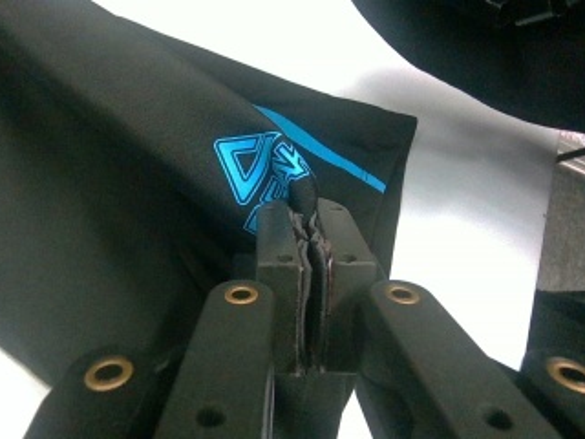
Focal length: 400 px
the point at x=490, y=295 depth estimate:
20.4 cm
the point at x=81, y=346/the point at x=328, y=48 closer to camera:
the point at x=81, y=346
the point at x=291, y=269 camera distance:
8.0 cm
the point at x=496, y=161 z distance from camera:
24.6 cm
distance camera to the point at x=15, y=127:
19.9 cm
